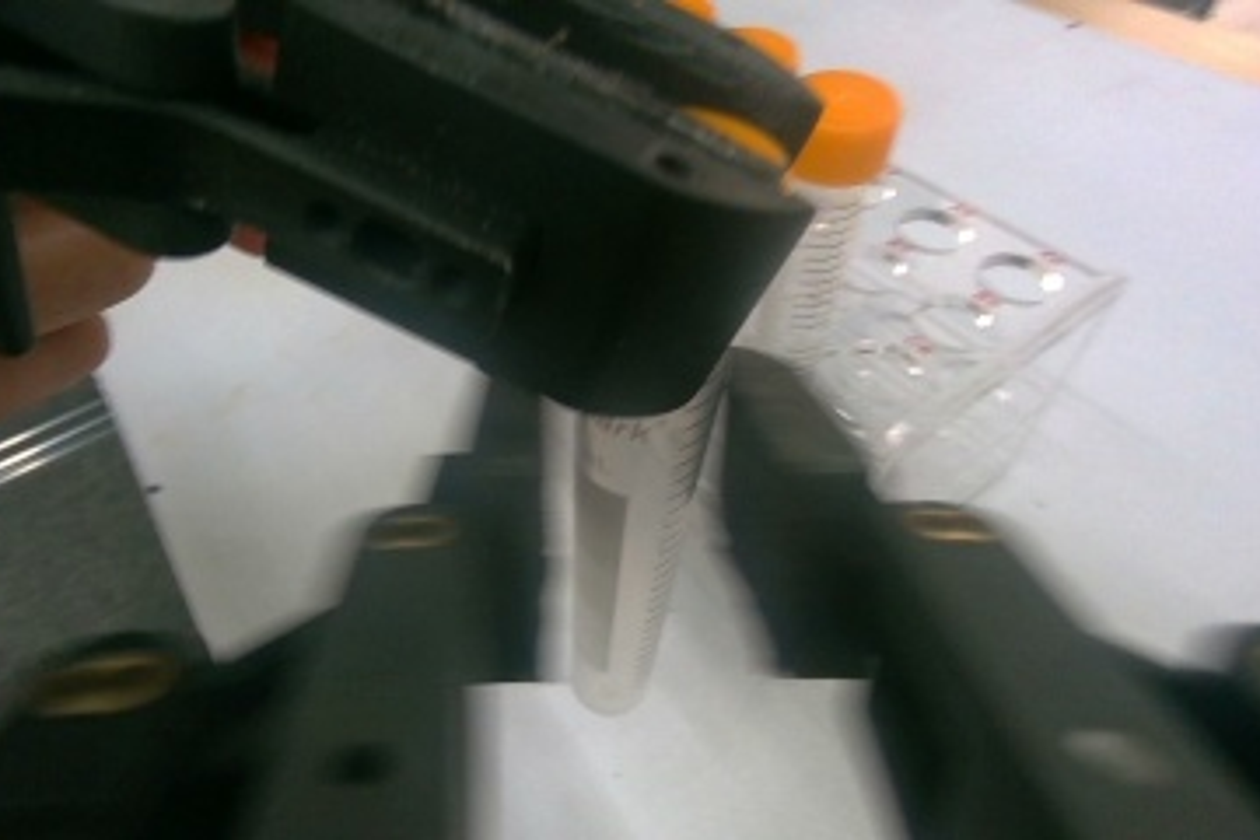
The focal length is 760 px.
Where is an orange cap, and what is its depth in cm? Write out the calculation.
Pixel: (845, 152)
Edges: (840, 183), (857, 76)
Apparent size = √((857 - 840)² + (183 - 76)²) = 108 px
Actual size ≈ 1.9 cm
Distance = focal length · actual size / apparent size = 760 · 1.9 / 108 = 13.4 cm
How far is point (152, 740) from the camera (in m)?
0.05
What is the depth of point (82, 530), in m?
1.00
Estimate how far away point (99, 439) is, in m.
1.10
